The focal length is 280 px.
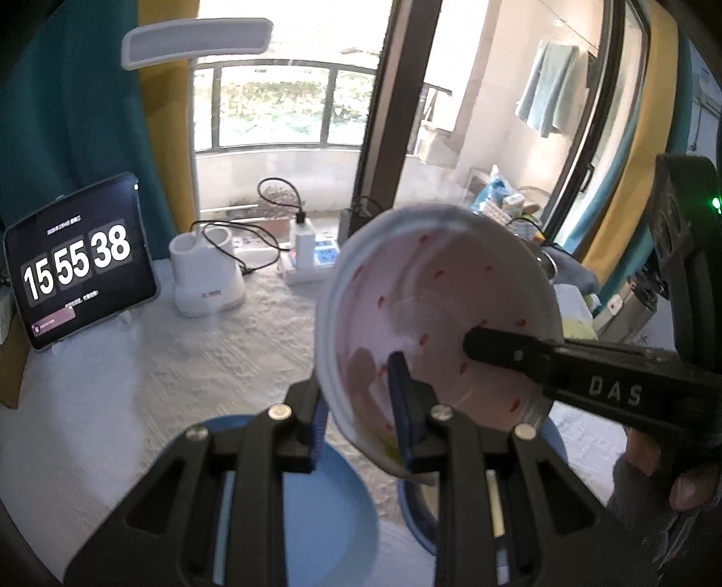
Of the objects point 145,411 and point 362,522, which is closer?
point 362,522

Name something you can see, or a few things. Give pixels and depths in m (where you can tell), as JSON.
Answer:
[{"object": "white holder", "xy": [208, 275], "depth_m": 0.326}, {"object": "pink plate", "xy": [432, 316], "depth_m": 0.150}, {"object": "desk lamp", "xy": [198, 40]}, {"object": "blue plate", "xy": [325, 505], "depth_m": 0.182}, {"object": "tablet clock", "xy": [76, 267]}]

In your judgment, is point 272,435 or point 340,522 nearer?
point 272,435

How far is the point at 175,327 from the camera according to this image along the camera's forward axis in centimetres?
29.0

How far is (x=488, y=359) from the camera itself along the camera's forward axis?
126mm

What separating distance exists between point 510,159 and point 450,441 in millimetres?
2699

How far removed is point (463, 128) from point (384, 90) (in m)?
1.915

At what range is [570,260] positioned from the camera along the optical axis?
0.448 m

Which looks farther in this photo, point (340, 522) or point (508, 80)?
point (508, 80)

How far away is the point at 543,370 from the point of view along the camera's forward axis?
8.3cm

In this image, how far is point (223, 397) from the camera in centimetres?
24.7

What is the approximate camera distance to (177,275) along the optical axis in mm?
315

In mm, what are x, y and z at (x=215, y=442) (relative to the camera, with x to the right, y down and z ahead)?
(-44, 46, 66)

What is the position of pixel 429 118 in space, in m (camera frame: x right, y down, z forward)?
(0.577, -1.419, 1.902)

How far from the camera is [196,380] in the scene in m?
0.252

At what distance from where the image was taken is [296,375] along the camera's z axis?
0.287 metres

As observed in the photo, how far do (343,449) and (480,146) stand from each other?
2.516m

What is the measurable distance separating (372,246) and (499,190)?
18.10 inches
